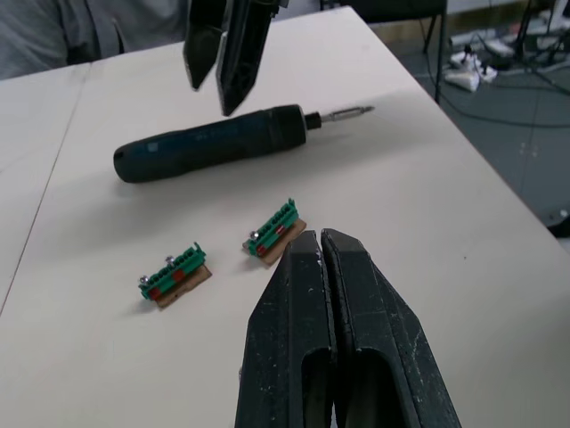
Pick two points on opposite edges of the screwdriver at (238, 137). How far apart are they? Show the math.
Real size ≈ 24.6 cm
Endpoints: (115, 167), (371, 107)
Size in the image = √((371 − 115)² + (167 − 107)²) = 263 px
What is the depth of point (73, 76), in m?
0.55
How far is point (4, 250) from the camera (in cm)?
29.8
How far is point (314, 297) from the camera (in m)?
0.07
